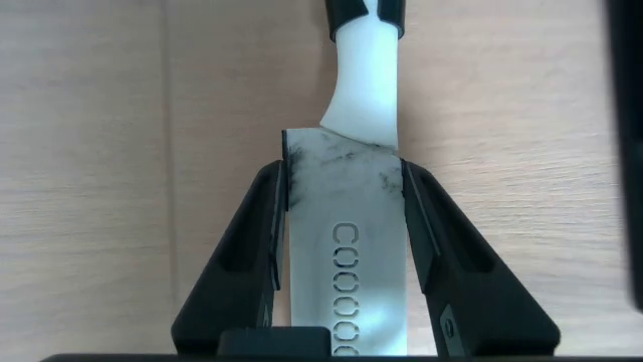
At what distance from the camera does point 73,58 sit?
0.151m

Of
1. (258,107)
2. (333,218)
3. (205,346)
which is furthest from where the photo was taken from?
(258,107)

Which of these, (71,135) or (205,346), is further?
(71,135)

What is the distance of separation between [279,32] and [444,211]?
0.372 feet

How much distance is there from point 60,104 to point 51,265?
74mm

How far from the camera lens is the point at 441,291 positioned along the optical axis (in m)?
0.085

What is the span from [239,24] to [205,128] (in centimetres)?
5.2

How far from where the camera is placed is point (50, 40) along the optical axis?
15.1 centimetres

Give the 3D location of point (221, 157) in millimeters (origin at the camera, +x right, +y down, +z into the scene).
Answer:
(-46, -10, 156)

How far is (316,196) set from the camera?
0.390 feet

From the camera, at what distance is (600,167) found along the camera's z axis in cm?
15.7

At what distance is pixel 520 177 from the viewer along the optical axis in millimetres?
159

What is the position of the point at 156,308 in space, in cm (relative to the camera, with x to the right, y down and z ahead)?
(-7.5, 6.0, 15.3)

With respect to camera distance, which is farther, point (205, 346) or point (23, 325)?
point (23, 325)

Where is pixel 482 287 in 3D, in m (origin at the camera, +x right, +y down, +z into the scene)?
(0.038, 0.025, 0.076)

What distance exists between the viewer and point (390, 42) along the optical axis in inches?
4.77

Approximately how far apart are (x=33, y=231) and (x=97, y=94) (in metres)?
0.069

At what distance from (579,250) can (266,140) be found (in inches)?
6.30

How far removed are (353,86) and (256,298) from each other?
0.081 m

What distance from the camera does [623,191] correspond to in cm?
15.8

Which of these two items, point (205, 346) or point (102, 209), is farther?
point (102, 209)

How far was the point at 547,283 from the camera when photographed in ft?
0.521

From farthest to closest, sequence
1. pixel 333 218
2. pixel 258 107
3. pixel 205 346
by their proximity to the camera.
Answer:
pixel 258 107
pixel 333 218
pixel 205 346
